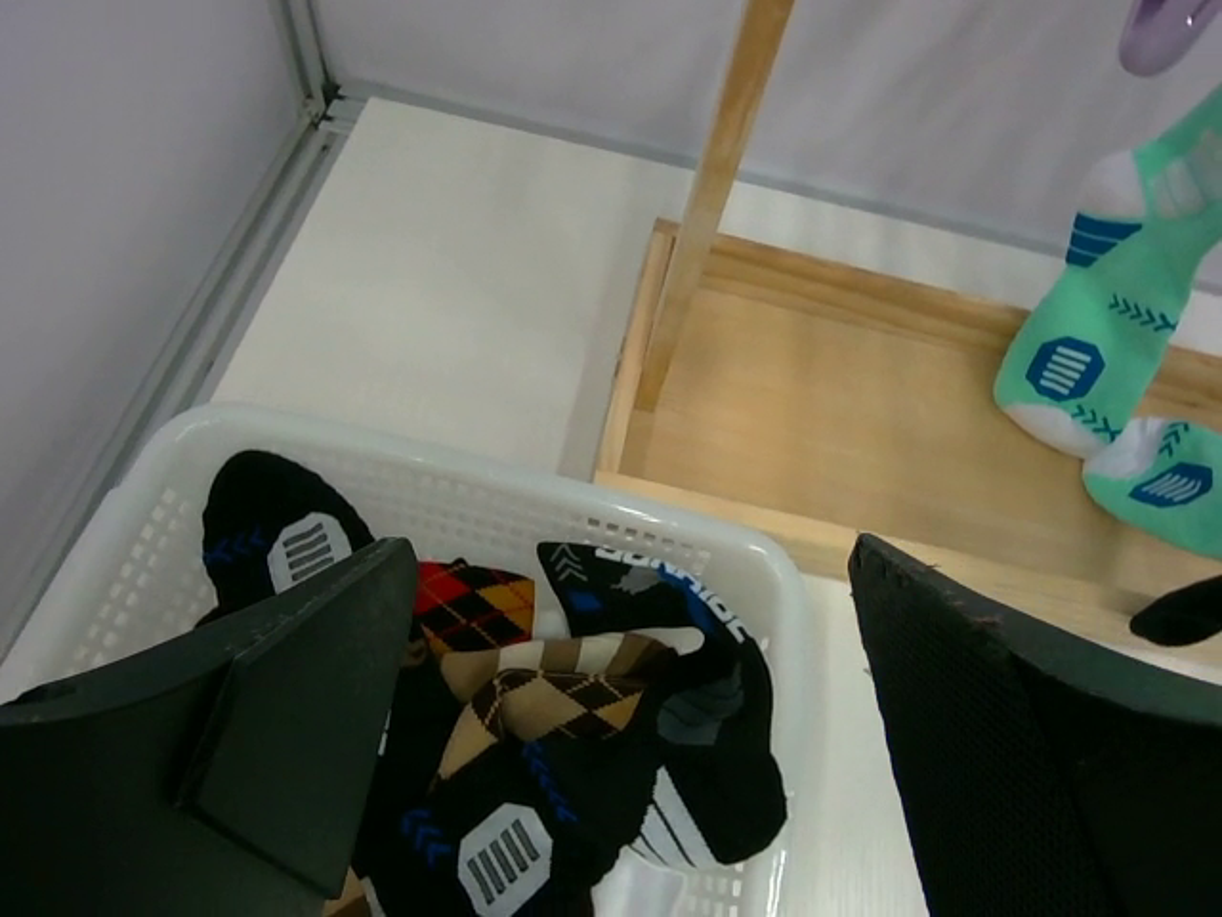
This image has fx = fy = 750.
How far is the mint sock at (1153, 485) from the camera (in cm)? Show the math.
Physical size ≈ 8.4 cm
Opposite edges: (1153, 419), (1153, 533)
Apparent size = 533 − 419 = 114 px
Distance = focal length × physical size ÷ apparent size = 750 × 8.4 ÷ 114 = 55.3 cm
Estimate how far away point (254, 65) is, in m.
0.60
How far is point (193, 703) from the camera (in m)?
0.08
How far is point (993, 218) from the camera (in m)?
0.69
